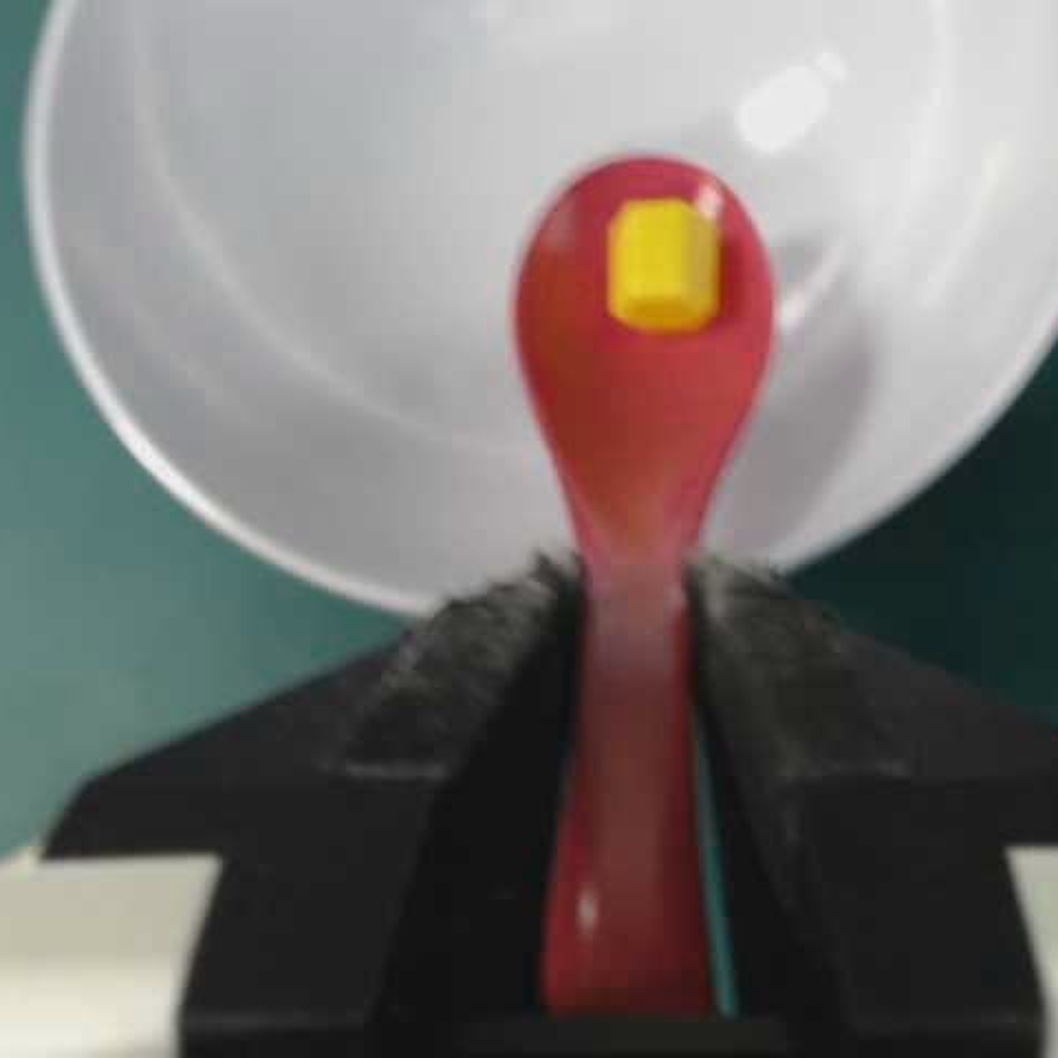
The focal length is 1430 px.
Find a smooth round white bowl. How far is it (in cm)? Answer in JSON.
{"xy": [292, 331], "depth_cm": 24.1}
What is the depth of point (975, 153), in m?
0.22
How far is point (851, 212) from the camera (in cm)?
23.8
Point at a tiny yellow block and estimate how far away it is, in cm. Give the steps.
Location: (664, 265)
Edges: (662, 334), (667, 199)
Size in the image = √((667 - 662)² + (334 - 199)²) = 135 px
Physical size ≈ 1.8 cm
Distance = focal length · physical size / size in the image = 1430 · 1.8 / 135 = 19.1 cm
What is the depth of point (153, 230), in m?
0.23
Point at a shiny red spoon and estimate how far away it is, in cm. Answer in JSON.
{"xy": [638, 422], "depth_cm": 17.5}
